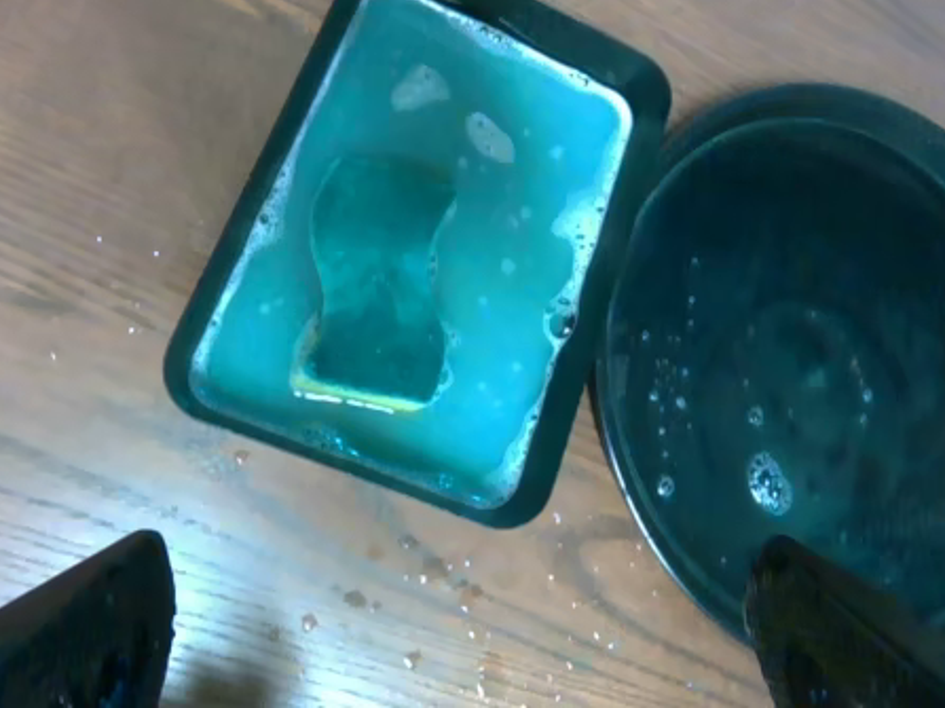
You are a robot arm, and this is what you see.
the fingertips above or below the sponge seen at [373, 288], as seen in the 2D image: below
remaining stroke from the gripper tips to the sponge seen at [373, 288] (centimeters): 25.8
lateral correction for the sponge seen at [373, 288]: left
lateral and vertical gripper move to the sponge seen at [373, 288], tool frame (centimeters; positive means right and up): (-4.7, -6.6)
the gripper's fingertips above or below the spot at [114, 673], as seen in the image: above
